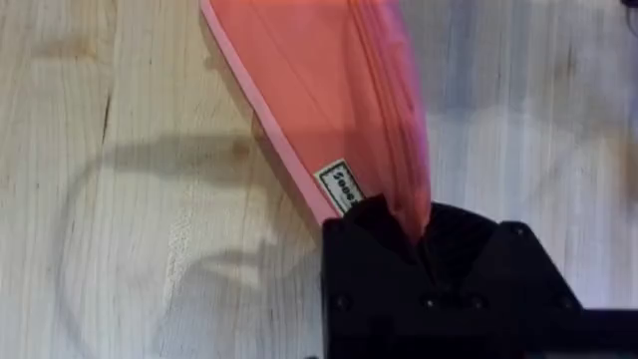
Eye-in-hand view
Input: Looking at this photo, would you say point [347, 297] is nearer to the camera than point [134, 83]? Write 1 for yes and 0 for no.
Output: 1
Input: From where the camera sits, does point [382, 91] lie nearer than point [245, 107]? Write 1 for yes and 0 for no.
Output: 1
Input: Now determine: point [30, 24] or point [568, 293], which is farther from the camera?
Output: point [30, 24]
